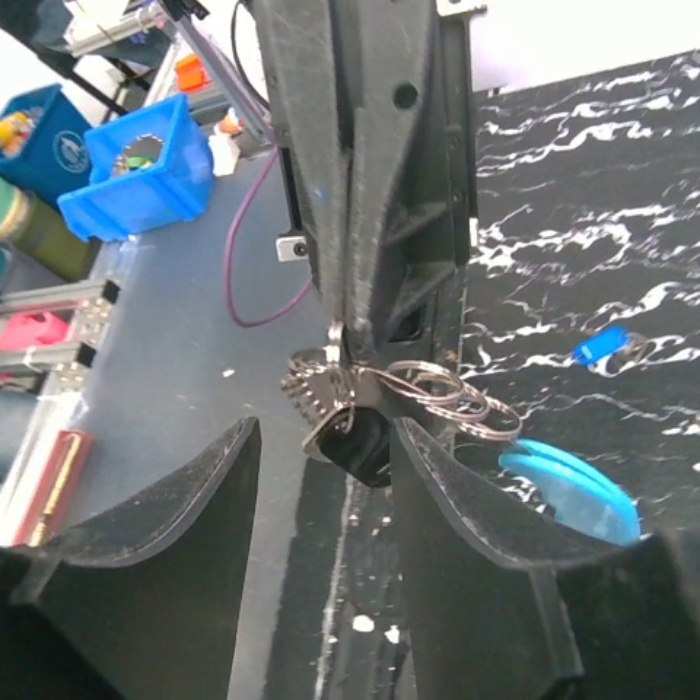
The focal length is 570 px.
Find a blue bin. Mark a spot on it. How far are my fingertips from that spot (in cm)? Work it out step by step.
Where the fingertips would meet: at (324, 432), depth: about 14.9 cm
Blue bin: at (48, 166), depth: about 214.3 cm
Ahead = object depth - fingertip depth = 214.3 - 14.9 = 199.4 cm
Right of the fingertips: about -106.2 cm
Down from the fingertips: about -73.3 cm
Distance = sqrt(ahead^2 + right^2 + down^2) = sqrt(199.4^2 + (-106.2)^2 + (-73.3)^2) = 237.5 cm
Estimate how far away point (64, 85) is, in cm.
231.8
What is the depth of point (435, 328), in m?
0.60
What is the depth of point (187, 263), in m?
0.83
